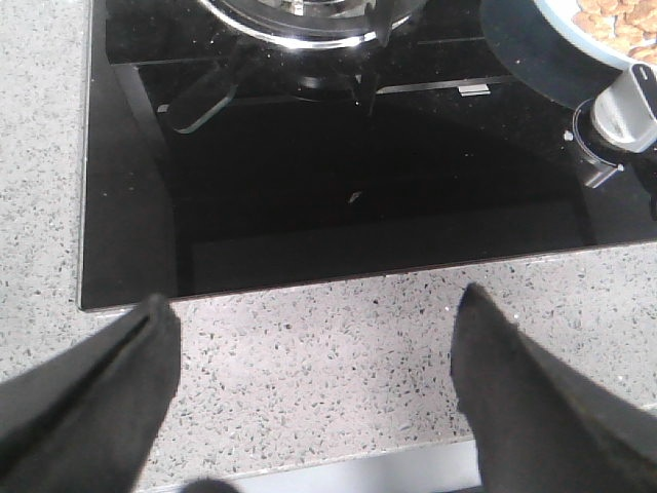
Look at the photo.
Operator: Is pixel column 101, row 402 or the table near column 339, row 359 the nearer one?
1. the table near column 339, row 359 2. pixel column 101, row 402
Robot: 2
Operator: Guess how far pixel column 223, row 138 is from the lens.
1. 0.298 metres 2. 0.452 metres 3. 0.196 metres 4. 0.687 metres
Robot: 1
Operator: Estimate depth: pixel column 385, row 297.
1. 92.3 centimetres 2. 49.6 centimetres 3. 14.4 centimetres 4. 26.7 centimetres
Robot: 4
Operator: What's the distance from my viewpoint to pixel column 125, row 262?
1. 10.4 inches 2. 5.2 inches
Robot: 1
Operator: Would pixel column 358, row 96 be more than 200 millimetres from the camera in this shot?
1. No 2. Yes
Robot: 2
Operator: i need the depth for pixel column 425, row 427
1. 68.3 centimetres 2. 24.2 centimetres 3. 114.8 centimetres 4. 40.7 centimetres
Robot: 2
